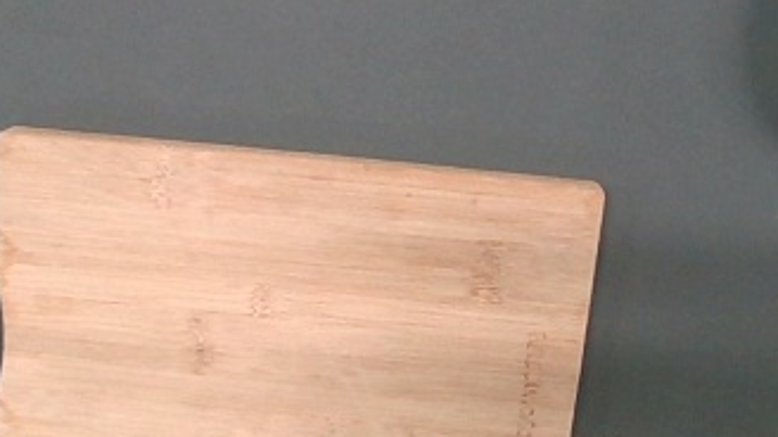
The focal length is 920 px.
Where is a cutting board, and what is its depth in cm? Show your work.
Location: (273, 355)
Edges: (3, 326), (577, 381)
Apparent span = √((577 − 3)² + (381 − 326)²) = 577 px
Real span ≈ 32.5 cm
Depth = focal length × real span ÷ apparent span = 920 × 32.5 ÷ 577 = 51.8 cm
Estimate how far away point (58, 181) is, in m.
0.50
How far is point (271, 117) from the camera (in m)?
0.50
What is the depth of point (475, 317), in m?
0.51
